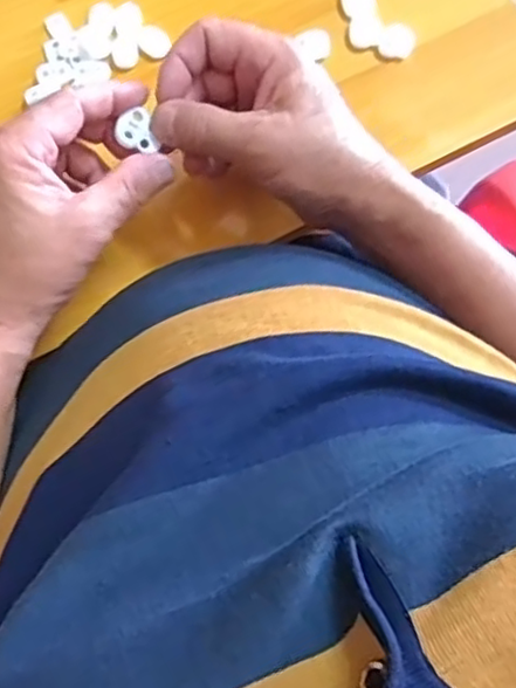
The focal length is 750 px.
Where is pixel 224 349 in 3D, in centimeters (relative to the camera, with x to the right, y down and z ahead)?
(-1.4, 0.3, 30.8)

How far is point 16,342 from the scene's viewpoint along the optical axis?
35.3 centimetres

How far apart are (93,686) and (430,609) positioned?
0.298ft

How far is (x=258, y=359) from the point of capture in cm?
29.3

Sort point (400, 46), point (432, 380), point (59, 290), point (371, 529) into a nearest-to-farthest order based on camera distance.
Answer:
point (371, 529) < point (432, 380) < point (59, 290) < point (400, 46)

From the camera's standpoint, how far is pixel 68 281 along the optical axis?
357 mm

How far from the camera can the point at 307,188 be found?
37.9 cm

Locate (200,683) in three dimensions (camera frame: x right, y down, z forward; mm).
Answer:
(-14, 85, 182)

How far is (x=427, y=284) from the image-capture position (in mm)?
396

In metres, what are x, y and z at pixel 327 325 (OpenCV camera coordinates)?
(0.029, -0.007, 0.315)

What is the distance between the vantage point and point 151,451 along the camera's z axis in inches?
10.25

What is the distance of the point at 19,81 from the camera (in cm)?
46.0

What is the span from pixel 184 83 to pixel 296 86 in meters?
0.059

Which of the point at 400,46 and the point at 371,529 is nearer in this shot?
the point at 371,529

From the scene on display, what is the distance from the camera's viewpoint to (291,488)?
0.252 meters

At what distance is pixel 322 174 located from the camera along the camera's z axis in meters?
0.374

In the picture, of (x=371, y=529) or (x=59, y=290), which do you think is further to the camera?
(x=59, y=290)

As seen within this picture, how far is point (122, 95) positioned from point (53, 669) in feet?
0.906

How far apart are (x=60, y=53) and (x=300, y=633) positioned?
39.9 centimetres

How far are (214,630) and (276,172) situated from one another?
24.3cm

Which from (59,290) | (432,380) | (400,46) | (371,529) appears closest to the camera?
(371,529)

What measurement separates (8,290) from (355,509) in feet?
0.674
